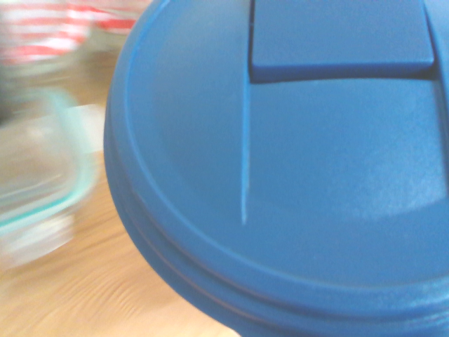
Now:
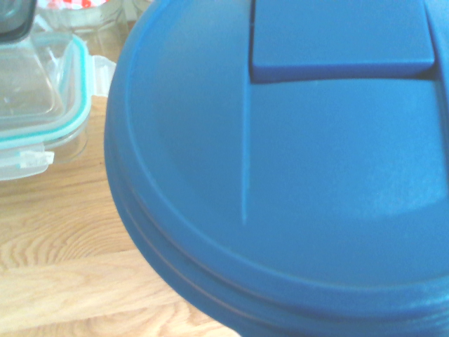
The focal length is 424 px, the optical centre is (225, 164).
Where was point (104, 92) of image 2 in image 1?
[97, 144]
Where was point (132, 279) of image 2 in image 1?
out of view
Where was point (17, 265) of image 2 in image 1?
out of view
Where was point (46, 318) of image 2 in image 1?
out of view
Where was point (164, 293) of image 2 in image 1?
out of view
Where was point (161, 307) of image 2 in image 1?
out of view
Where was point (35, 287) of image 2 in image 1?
out of view
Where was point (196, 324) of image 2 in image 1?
out of view
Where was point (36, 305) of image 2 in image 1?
out of view
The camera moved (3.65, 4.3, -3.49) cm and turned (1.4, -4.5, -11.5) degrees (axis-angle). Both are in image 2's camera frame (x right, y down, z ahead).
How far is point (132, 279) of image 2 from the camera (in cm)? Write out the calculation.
Match in image 1: out of view, so can't triangulate
Depth by eye: about 36.4 cm
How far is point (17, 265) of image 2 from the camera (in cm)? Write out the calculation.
Match in image 1: out of view, so can't triangulate
Depth by eye: about 36.5 cm
